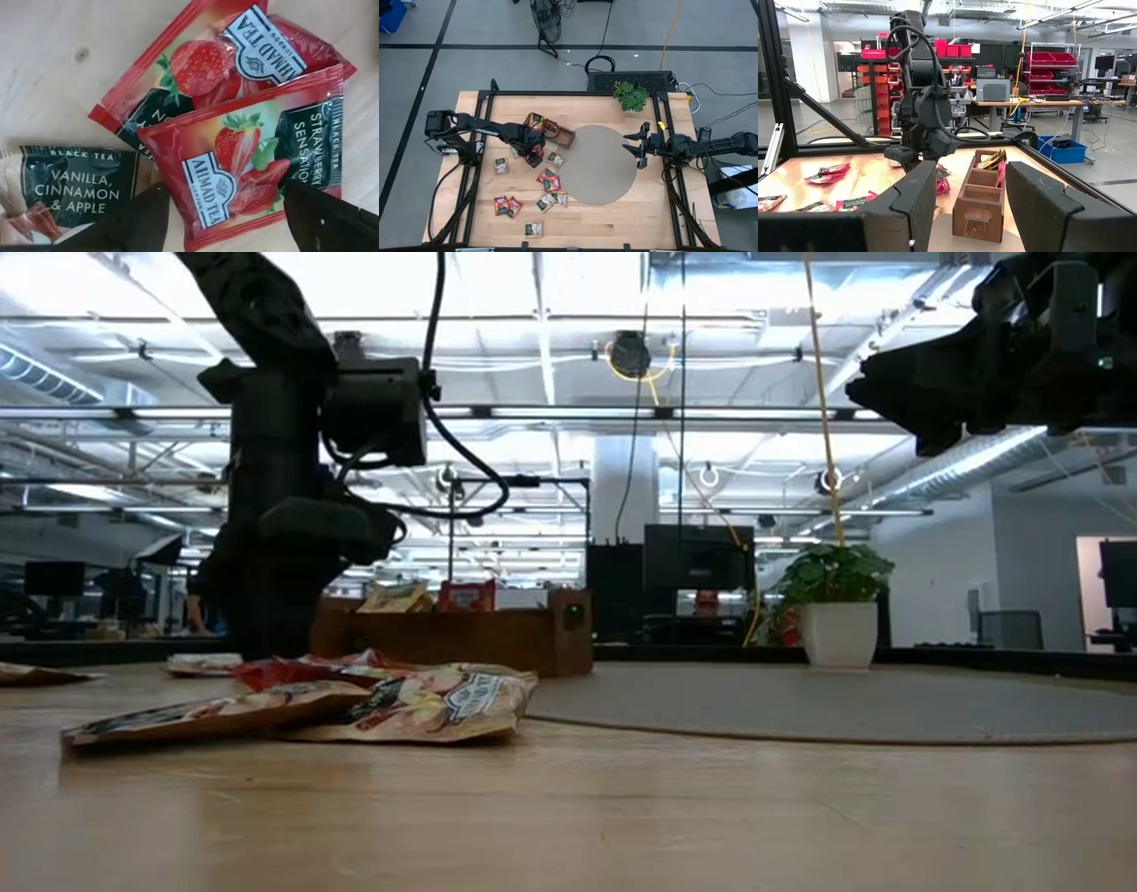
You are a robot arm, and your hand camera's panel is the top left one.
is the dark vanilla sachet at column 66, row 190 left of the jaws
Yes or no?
yes
